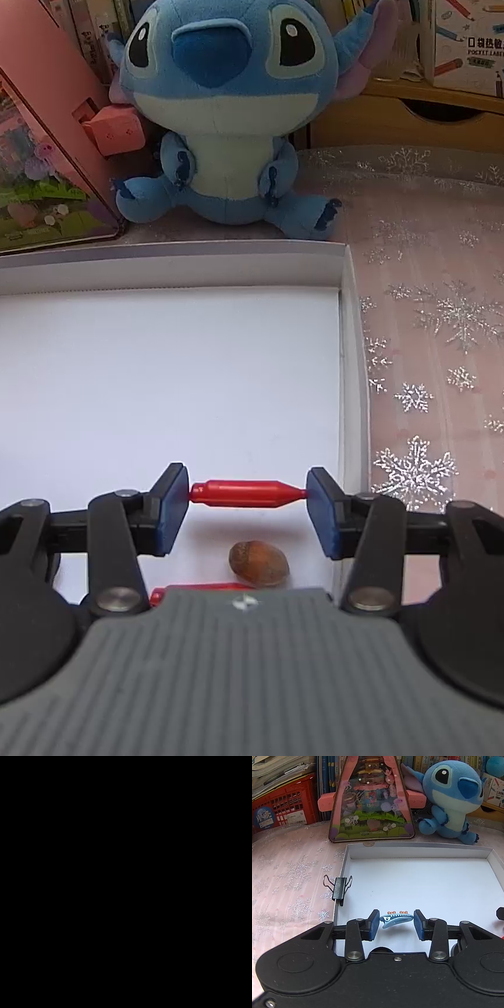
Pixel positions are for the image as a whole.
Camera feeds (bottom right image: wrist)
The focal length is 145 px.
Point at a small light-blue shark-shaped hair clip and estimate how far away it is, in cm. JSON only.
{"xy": [395, 920], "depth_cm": 14.7}
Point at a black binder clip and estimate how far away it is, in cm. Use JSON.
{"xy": [338, 889], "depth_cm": 16.9}
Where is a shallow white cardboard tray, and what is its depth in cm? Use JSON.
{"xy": [497, 864], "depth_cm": 25.3}
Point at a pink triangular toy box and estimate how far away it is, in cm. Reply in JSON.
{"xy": [371, 804], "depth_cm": 24.6}
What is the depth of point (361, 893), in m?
0.21
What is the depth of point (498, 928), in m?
0.19
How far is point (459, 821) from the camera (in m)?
0.28
